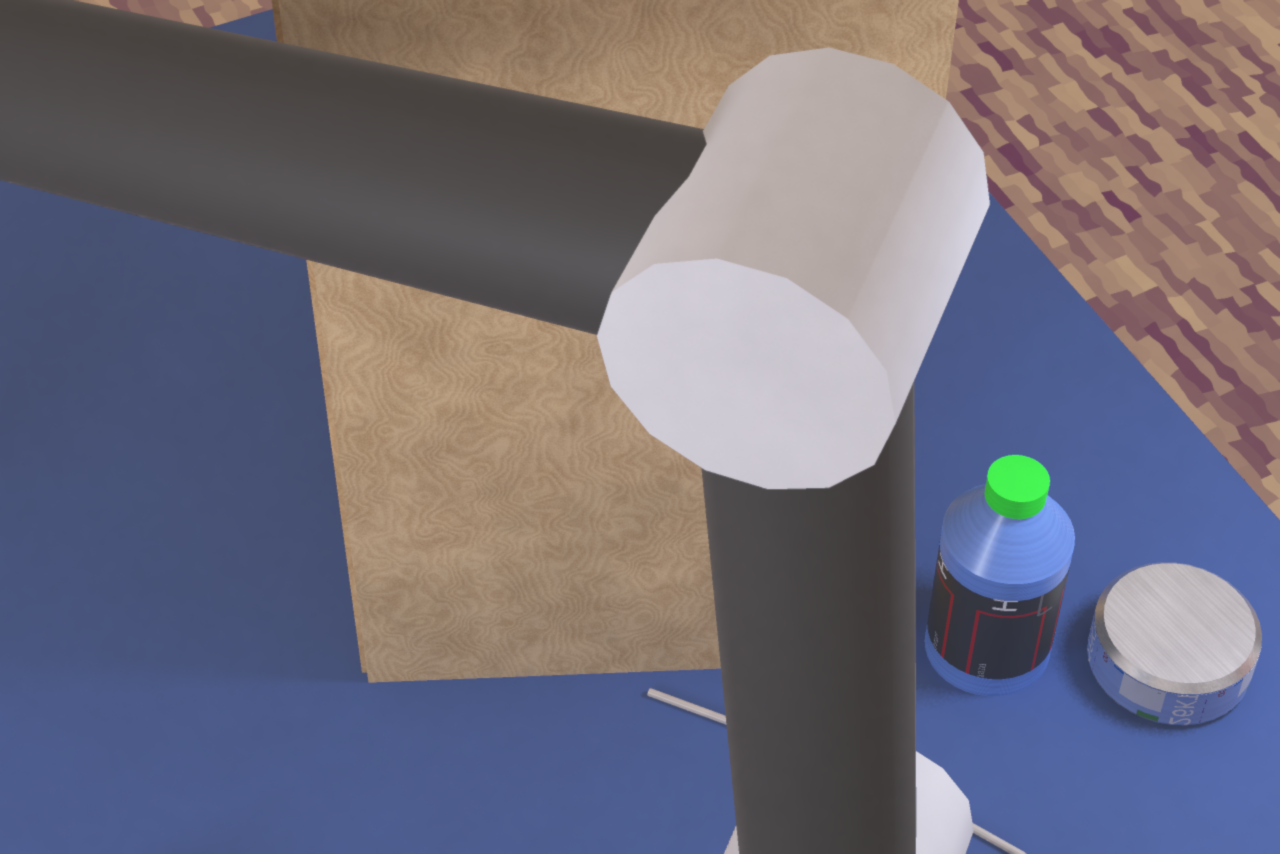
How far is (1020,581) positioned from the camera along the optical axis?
1.168 metres

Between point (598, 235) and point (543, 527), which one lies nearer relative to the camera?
point (598, 235)

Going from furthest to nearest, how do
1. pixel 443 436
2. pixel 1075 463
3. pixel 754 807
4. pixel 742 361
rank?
pixel 1075 463 → pixel 443 436 → pixel 754 807 → pixel 742 361

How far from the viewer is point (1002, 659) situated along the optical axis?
47.77 inches

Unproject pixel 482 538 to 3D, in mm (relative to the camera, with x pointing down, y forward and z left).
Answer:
(54, 1159, 76)

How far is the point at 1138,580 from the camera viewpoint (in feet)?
4.082

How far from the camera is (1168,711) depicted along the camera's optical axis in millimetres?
1213

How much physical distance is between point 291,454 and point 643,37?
19.07 inches

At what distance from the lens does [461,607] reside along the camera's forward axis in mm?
1198

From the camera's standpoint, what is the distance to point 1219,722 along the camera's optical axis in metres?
1.227

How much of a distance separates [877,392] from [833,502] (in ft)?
0.271

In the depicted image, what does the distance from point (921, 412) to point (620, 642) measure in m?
0.253

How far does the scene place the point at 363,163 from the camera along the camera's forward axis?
782 millimetres

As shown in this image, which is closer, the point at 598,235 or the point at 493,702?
the point at 598,235

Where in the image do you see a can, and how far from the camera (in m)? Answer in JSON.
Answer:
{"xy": [1174, 643], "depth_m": 1.217}

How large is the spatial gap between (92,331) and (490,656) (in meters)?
0.350

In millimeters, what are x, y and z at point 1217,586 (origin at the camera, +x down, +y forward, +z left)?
(83, 1242, -299)

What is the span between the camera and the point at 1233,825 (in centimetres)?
118.6
